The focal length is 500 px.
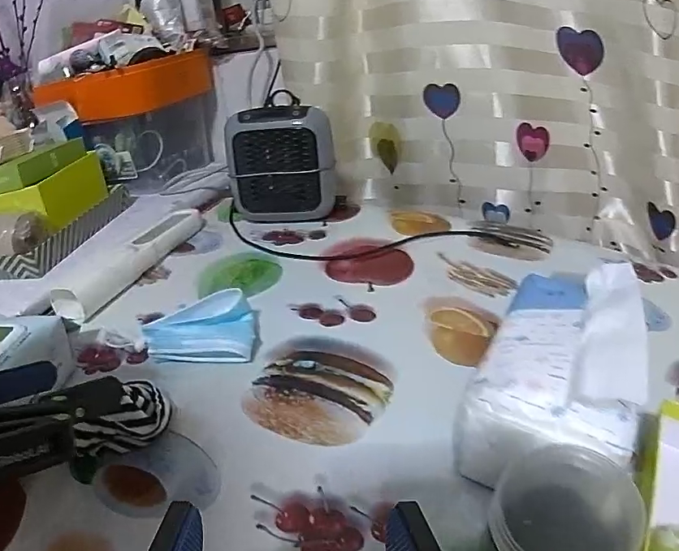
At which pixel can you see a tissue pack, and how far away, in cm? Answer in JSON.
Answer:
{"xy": [561, 364], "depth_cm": 22.4}

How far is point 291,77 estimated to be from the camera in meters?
0.62

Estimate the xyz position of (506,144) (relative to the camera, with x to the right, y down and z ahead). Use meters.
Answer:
(0.208, -0.172, 0.591)

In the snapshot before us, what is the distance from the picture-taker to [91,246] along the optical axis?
0.60m

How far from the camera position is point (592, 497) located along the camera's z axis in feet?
0.56

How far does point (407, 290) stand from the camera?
0.43 m

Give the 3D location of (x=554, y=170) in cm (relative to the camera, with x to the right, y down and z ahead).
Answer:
(27.4, -14.6, 59.4)

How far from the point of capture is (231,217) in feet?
1.98

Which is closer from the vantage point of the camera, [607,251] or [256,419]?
[256,419]

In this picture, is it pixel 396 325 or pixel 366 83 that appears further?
pixel 366 83

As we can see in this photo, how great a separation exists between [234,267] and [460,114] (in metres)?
0.34

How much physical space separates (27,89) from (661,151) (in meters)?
1.01

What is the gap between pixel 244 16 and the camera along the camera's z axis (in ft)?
2.56

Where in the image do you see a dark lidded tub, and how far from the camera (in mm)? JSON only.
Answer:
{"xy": [565, 518], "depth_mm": 164}

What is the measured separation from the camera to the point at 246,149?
532mm

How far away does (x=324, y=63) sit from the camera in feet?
1.99

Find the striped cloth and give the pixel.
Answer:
(131, 413)

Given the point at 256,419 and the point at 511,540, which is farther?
the point at 256,419

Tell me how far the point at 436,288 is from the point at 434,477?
0.20m

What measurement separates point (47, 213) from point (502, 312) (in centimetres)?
54.5
